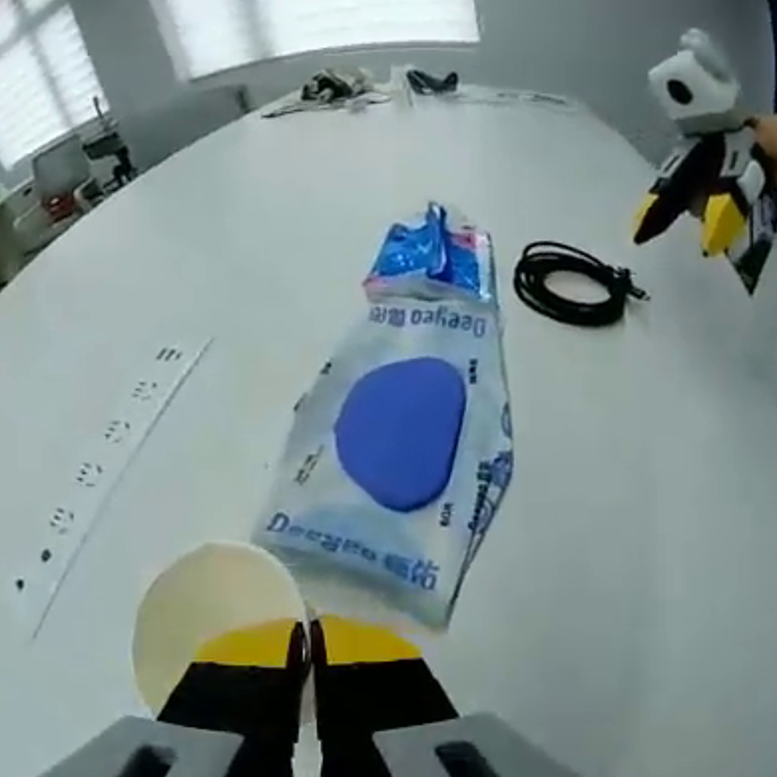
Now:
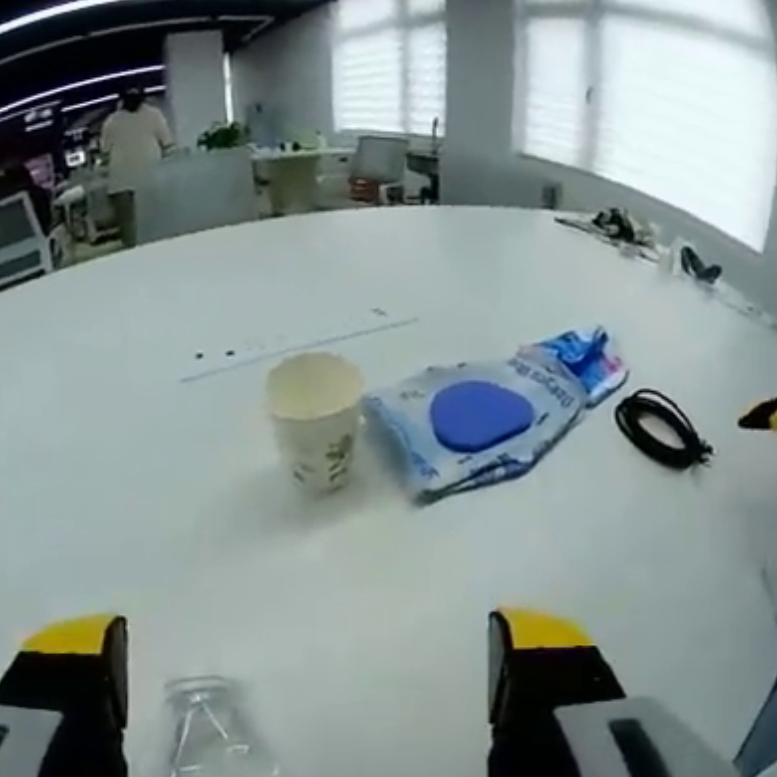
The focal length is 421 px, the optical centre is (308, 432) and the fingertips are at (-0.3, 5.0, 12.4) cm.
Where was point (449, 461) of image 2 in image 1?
[431, 531]
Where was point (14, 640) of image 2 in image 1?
out of view
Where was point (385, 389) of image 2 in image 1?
[275, 490]
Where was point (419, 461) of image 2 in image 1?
[400, 565]
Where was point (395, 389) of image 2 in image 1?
[285, 477]
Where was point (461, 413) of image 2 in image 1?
[388, 449]
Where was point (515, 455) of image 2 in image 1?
[490, 454]
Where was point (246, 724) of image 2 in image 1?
out of view
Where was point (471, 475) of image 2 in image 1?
[471, 531]
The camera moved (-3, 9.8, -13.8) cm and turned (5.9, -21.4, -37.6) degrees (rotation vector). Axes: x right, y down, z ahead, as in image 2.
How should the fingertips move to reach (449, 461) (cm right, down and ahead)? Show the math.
In image 1: (431, 531)
Lens distortion: small
Corrected for the turn = (431, 531) rotated by (-5.9, 21.4, 37.6) degrees = (499, 720)
Parallax in y = 720 - 461 = 259 px
Pixels from centre = 720 - 432 = 288 px
Depth = (focal length * move down - pixels from centre * move ahead) / parallax = (421 * 9.8 - 288 * (-13.8)) / 259 = (4125.8 - (-3974.4)) / 259 = 8100.2 / 259 = 31.3 cm
Right of the camera: about 11.0 cm
Down from the camera: about 2.2 cm
Offset = (right, down, depth) - fingertips = (11.0, 2.2, 31.3) - (-0.3, 5.0, 12.4) = (11.3, -2.8, 18.9) cm
Between the fingers? no
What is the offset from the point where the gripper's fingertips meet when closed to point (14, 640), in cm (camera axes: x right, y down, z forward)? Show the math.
In image 1: out of view, so can't triangulate
Estimated depth: about 20.4 cm
Right of the camera: about -19.6 cm
Down from the camera: about 13.9 cm
Offset = (right, down, depth) - fingertips = (-19.6, 13.9, 20.4) - (-0.3, 5.0, 12.4) = (-19.3, 8.9, 8.0) cm
Between the fingers? no
